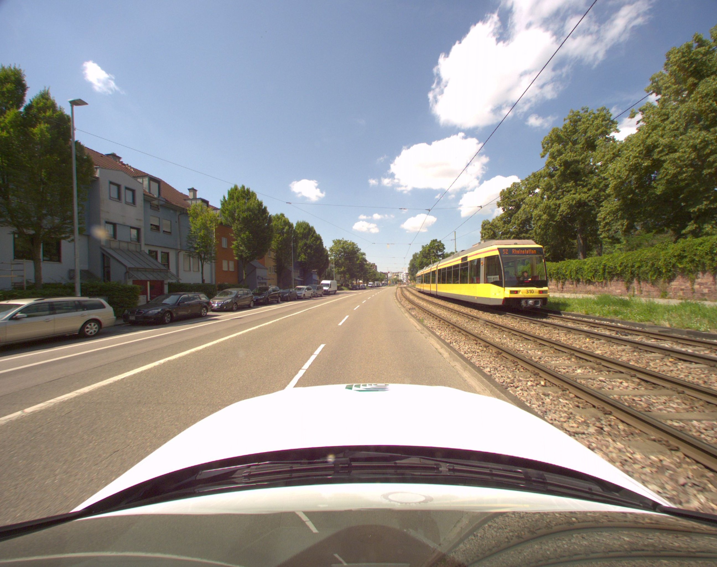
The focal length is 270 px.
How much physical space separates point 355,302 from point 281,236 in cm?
2231

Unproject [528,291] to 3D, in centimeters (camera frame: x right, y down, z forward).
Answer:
(656, 37, 1068)

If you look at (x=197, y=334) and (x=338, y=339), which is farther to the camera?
(x=197, y=334)

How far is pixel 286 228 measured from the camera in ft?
128

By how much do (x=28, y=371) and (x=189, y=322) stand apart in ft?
27.4

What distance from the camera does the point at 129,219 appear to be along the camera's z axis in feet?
62.7

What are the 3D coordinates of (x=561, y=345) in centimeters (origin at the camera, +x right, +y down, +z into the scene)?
(444, 141, 601)

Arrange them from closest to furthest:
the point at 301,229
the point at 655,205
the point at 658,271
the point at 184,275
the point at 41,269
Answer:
the point at 41,269, the point at 658,271, the point at 655,205, the point at 184,275, the point at 301,229

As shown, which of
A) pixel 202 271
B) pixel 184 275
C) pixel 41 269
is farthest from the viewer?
pixel 202 271

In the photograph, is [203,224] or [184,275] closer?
[203,224]

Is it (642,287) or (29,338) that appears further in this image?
(642,287)

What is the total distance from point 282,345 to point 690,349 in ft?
30.0

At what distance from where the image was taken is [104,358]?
20.0 ft

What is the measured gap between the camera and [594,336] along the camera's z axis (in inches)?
276

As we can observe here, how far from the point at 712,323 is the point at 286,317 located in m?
13.9

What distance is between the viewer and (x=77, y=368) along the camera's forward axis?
17.3ft

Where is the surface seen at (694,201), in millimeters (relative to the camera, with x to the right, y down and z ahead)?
(18362, -4377, 14876)

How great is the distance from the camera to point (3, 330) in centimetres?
759

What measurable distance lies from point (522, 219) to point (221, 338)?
3894 cm

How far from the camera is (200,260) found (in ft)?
88.8

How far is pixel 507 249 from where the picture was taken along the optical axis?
11.5m

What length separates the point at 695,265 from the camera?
525 inches

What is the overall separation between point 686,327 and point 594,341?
120 inches
